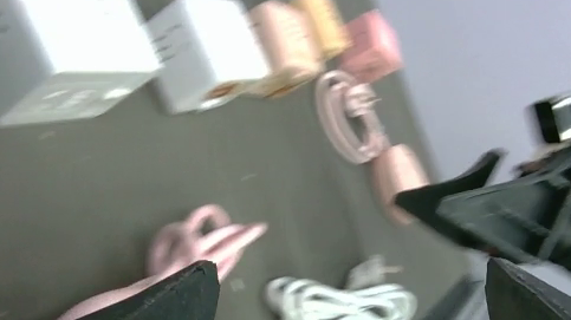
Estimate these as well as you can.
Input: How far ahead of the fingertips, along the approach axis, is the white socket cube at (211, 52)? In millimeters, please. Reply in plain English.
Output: That'd be 173 millimeters.
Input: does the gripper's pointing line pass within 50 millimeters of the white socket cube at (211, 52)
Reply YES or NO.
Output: NO
